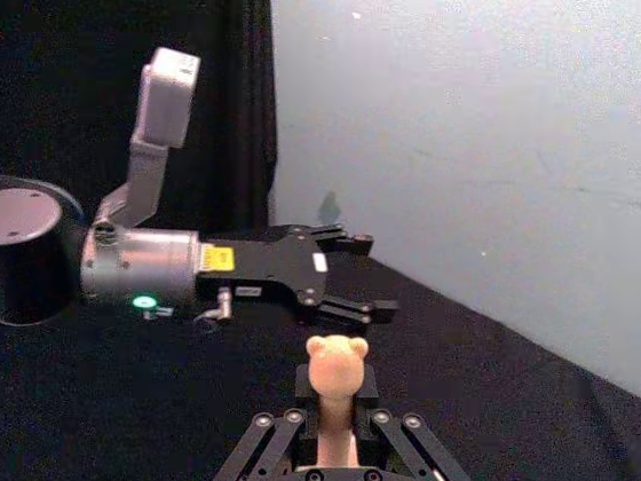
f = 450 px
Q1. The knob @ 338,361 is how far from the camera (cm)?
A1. Roughly 13.8 centimeters.

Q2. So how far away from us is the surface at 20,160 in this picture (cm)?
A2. Roughly 81.7 centimeters.

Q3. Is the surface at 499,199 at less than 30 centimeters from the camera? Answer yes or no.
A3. No.

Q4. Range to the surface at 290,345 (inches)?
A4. Roughly 19.3 inches.

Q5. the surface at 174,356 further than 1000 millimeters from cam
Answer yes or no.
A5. No.

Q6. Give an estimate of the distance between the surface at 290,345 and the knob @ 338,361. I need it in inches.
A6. Roughly 14.3 inches.

